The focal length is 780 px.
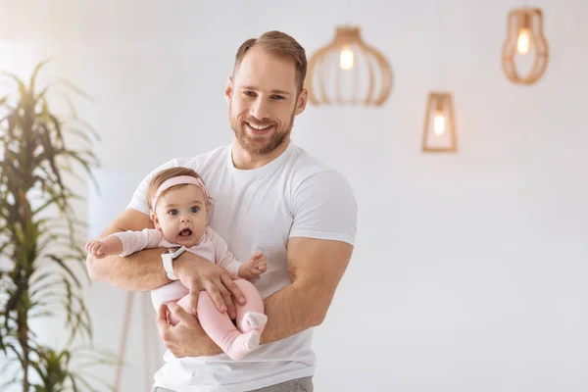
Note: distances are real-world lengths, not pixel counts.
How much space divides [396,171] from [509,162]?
644mm

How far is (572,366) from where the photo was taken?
4438 millimetres

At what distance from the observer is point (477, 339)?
447cm

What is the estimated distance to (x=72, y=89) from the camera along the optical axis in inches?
176

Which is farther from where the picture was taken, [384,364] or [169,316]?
[384,364]

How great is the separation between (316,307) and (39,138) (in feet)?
7.90

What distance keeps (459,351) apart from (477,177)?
1.01m

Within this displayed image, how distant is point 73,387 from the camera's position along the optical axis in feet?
12.8

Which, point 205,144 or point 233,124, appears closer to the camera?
point 233,124

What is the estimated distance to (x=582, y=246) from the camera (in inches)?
174

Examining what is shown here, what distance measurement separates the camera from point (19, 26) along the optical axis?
440 centimetres

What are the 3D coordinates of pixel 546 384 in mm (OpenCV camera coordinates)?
(1445, 1081, 4445)

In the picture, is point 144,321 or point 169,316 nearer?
point 169,316

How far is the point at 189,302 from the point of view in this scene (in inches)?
67.4

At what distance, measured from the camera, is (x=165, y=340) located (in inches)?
67.7

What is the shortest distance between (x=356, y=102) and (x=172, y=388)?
109 inches

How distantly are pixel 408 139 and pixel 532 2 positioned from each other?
3.44 ft

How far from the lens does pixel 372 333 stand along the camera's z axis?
4523 mm

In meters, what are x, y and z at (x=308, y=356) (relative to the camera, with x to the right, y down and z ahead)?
(0.03, 0.39, 1.89)

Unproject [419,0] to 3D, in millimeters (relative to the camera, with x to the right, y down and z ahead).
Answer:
(721, -1120, 4445)

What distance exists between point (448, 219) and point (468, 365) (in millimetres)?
851
